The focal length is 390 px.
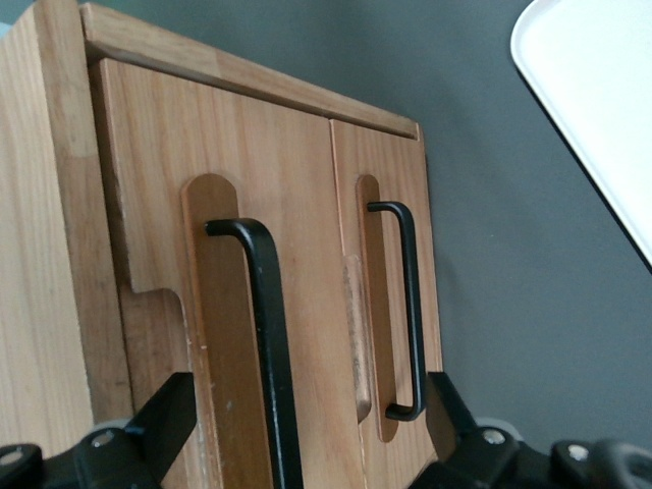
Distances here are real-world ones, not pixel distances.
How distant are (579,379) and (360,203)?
0.26 meters

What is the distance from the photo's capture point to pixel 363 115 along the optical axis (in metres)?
0.31

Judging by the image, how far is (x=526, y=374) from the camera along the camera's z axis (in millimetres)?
375

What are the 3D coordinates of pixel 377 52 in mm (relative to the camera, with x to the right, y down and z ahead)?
(50, -208, 422)

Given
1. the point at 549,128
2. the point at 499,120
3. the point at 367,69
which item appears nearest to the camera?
the point at 549,128

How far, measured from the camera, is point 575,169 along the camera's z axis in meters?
0.33

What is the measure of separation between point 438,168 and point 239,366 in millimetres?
297

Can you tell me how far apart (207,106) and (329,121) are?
10.5 cm

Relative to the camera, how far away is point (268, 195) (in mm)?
216

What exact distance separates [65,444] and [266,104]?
18.4cm

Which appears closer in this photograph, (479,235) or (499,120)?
(499,120)

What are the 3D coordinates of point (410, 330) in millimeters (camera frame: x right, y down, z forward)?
(59, 64, 290)

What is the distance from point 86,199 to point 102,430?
81mm

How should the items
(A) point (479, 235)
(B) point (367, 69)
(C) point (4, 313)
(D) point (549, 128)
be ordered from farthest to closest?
1. (B) point (367, 69)
2. (A) point (479, 235)
3. (D) point (549, 128)
4. (C) point (4, 313)

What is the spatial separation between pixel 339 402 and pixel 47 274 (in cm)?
18.8

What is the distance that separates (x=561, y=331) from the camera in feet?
1.16

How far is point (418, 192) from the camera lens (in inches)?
15.20

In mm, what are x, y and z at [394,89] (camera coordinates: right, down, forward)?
(68, -166, 417)

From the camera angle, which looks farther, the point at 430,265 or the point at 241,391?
the point at 430,265

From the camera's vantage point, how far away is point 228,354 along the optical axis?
0.595ft

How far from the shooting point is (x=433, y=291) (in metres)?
0.41

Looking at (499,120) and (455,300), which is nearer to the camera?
(499,120)

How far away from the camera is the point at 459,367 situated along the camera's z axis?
16.30 inches
